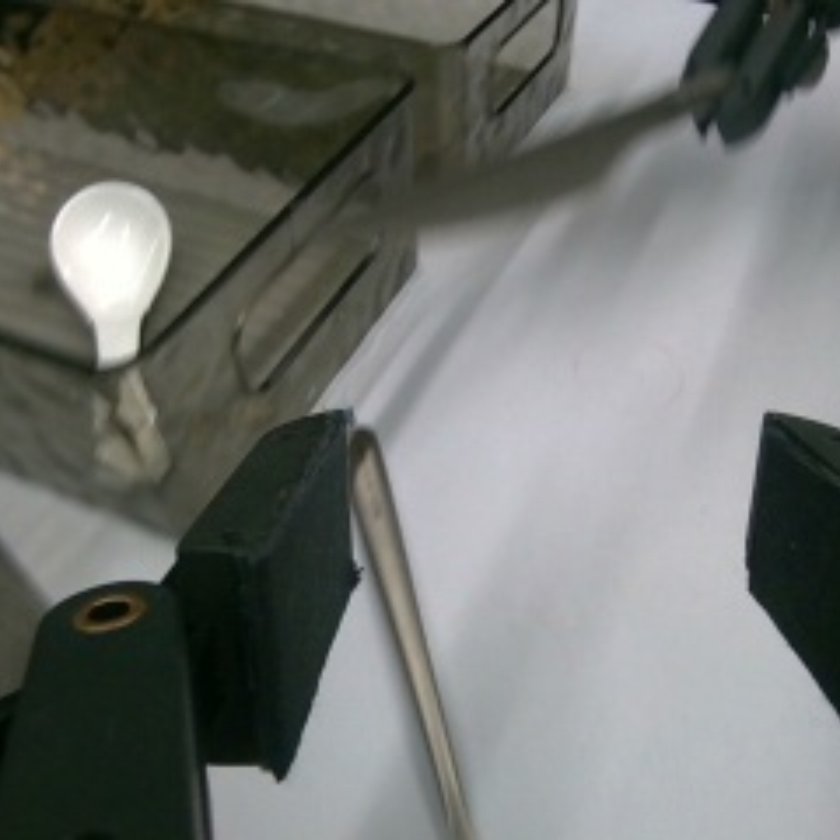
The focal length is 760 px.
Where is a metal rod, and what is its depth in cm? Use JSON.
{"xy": [376, 512], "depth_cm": 22.8}
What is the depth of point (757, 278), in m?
0.313
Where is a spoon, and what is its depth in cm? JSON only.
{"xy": [113, 229], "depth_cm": 28.8}
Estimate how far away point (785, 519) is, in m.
0.092
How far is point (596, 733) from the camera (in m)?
0.193
